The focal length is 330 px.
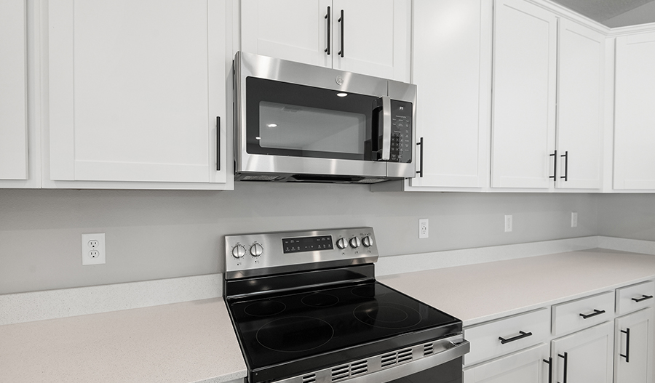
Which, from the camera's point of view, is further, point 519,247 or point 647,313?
point 519,247

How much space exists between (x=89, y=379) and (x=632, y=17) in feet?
11.7

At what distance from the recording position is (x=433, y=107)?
59.4 inches

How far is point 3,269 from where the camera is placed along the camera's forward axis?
1.11 meters

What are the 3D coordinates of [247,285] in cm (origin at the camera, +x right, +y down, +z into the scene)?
(-33, 39, 137)

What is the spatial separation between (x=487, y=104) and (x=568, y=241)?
149 cm

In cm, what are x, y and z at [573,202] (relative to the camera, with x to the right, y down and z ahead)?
(186, 8, 250)

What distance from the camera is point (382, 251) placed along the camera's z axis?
5.72 ft

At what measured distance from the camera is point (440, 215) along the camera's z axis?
191 centimetres

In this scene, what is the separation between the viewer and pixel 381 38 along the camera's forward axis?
54.3 inches

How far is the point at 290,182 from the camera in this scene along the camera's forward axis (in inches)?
60.0

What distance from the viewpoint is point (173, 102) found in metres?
1.06

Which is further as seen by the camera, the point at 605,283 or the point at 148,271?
the point at 605,283

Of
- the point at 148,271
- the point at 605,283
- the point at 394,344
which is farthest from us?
the point at 605,283

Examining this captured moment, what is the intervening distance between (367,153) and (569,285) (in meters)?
1.17

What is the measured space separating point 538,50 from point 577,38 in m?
0.39

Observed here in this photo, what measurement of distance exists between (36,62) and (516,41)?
6.66 feet

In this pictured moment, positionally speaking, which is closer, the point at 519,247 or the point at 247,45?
the point at 247,45

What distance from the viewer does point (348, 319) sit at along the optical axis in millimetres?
1153

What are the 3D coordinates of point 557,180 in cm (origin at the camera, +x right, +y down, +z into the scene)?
(132, -6, 190)

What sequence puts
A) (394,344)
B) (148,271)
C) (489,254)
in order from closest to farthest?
(394,344), (148,271), (489,254)

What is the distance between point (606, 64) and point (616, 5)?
538mm

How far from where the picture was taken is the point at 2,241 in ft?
3.64
